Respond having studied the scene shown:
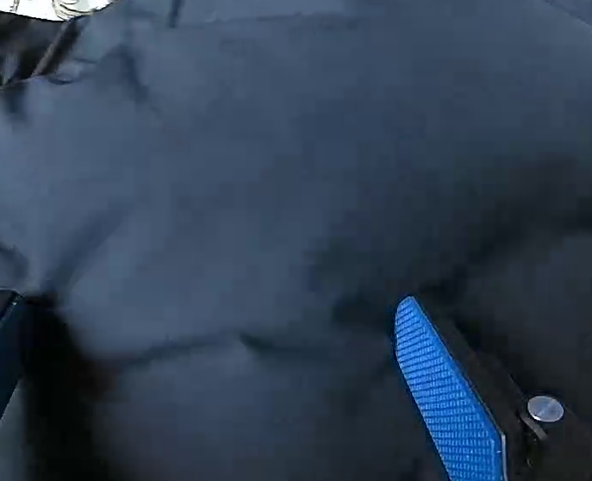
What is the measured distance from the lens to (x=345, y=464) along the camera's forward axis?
108 millimetres

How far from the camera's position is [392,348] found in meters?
0.123

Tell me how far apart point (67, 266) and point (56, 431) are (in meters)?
0.042

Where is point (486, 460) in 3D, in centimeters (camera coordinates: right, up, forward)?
(3.2, -3.6, 7.7)

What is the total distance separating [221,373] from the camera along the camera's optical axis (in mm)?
116

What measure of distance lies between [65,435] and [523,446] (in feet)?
0.308

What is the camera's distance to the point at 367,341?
0.123m

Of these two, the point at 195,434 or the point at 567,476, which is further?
the point at 195,434

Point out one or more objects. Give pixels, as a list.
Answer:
- navy padded jacket [249, 162]

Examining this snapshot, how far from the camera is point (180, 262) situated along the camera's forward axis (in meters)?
0.124

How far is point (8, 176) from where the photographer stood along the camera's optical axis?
0.435 ft

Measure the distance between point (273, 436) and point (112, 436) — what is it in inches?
1.40

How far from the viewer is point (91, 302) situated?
0.399 feet

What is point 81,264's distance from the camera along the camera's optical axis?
124 mm

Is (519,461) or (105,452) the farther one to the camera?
(105,452)

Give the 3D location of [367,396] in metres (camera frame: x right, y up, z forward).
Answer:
(0.017, -0.036, 0.116)

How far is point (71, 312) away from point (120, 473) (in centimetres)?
4.2
